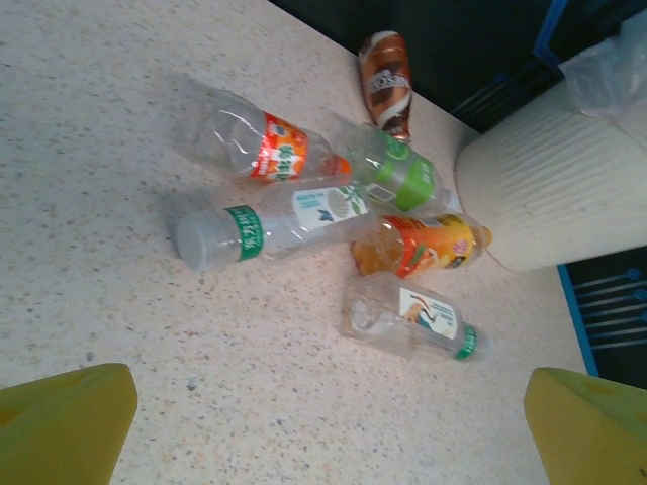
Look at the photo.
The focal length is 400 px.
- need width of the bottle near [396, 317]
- approx. 2.5 inches
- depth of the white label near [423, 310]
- approx. 13.2 inches
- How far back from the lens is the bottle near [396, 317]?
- approx. 12.4 inches
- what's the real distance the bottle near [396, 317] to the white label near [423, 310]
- approx. 1.3 inches
